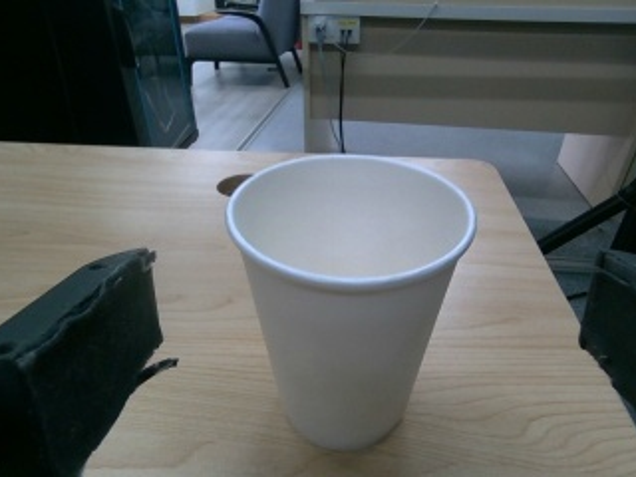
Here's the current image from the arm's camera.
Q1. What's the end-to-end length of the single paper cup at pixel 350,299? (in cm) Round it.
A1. 11

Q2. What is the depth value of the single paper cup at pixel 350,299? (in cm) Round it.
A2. 12

